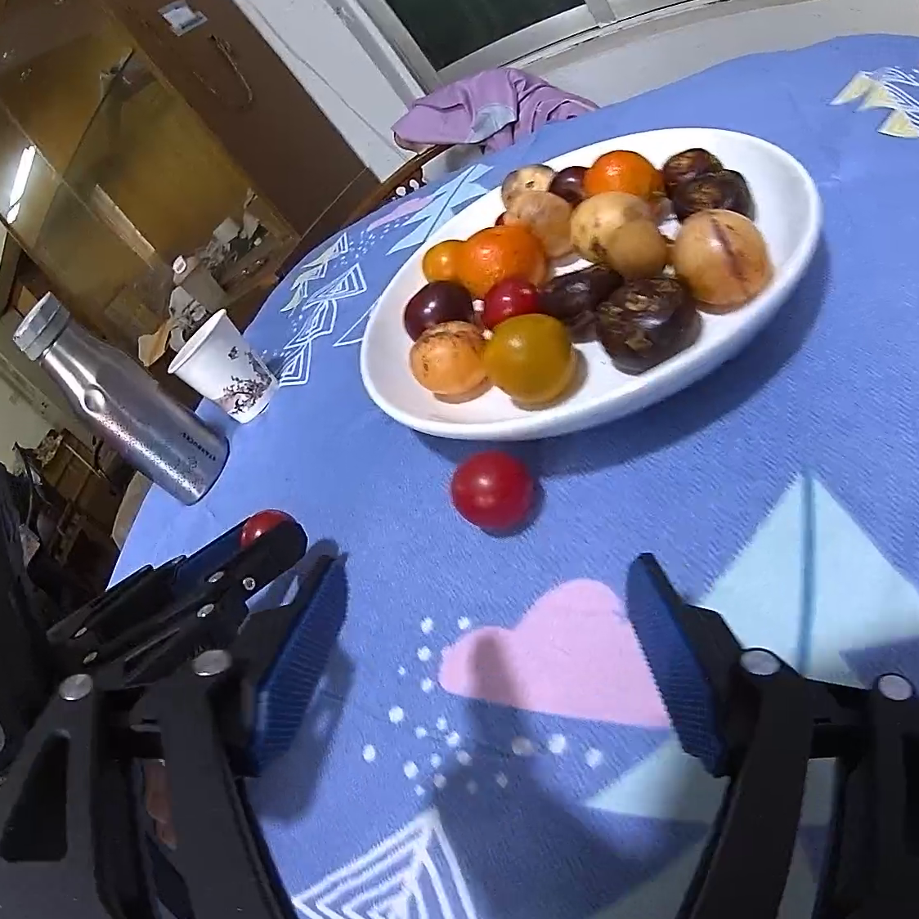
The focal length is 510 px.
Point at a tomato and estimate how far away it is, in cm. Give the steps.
Pixel: (492, 490)
Opposite edges: (450, 490), (533, 490)
Size in pixels = 533 − 450 = 83 px
Physical size ≈ 3.1 cm
Distance from the camera = focal length × physical size ÷ size in pixels = 510 × 3.1 ÷ 83 = 19.0 cm
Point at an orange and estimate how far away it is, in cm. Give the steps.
Pixel: (496, 253)
Opposite edges: (457, 269), (543, 249)
Size in pixels = √((543 − 457)² + (269 − 249)²) = 88 px
Physical size ≈ 4.8 cm
Distance from the camera = focal length × physical size ÷ size in pixels = 510 × 4.8 ÷ 88 = 27.8 cm
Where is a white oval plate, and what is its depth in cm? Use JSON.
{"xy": [787, 202], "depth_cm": 18.9}
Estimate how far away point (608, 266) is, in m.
0.214
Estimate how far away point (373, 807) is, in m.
0.147
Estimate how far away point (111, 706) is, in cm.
6.4
